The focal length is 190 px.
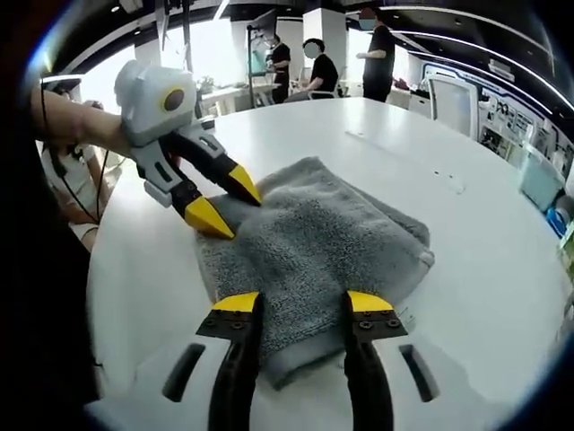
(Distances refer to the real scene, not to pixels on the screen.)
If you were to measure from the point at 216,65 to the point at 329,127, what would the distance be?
13.859ft

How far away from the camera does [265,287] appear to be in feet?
0.39

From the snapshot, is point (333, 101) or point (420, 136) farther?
point (333, 101)

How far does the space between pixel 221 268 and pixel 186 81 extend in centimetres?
16.5

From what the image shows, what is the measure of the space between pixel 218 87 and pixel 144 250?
3288 millimetres

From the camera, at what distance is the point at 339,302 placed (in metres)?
0.11

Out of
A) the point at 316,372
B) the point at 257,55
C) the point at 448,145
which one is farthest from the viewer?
the point at 257,55

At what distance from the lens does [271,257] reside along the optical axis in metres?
0.13

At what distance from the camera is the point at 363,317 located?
0.259 ft

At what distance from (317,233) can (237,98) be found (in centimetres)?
284.1

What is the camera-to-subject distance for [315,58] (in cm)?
170.9

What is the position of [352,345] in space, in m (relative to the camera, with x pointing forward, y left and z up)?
(0.065, -0.024, -0.060)

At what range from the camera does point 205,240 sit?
15.7 cm

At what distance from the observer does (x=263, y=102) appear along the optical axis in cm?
204.0

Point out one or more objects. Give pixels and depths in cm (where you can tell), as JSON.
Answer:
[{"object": "grey towel", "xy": [313, 247], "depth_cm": 13.5}, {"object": "white table", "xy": [484, 269]}]

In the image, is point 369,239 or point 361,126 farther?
point 361,126

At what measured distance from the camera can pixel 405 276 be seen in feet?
0.36

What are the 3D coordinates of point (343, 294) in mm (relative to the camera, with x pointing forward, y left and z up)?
(110, -29, -54)
